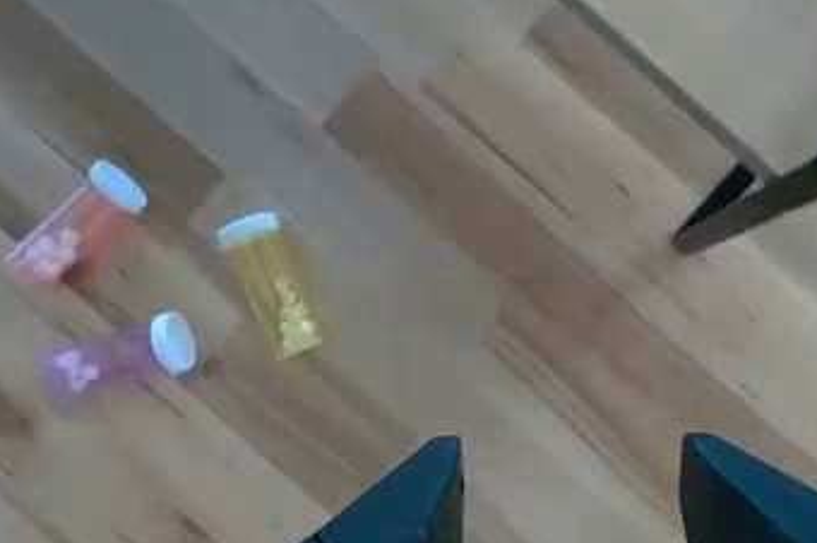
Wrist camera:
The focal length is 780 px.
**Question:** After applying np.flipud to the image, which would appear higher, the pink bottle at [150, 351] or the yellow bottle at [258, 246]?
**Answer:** the pink bottle

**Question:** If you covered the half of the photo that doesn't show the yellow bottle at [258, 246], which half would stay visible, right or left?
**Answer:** left

